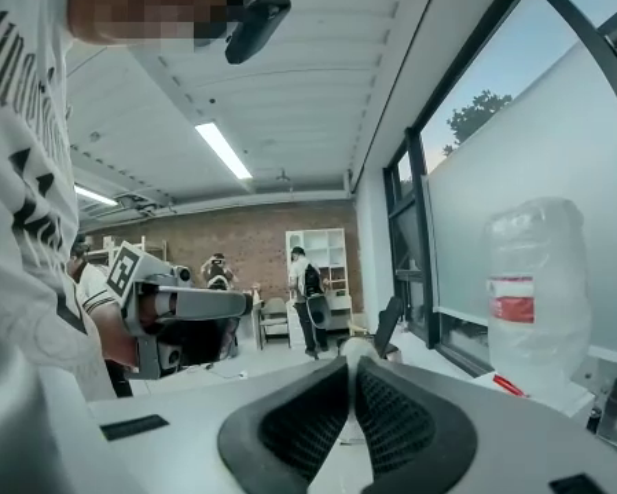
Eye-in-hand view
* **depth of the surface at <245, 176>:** 2.76 m
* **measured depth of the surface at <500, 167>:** 0.80 m
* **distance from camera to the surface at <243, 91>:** 1.72 m
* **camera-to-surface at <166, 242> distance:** 3.95 m
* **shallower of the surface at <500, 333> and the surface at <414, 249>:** the surface at <500, 333>
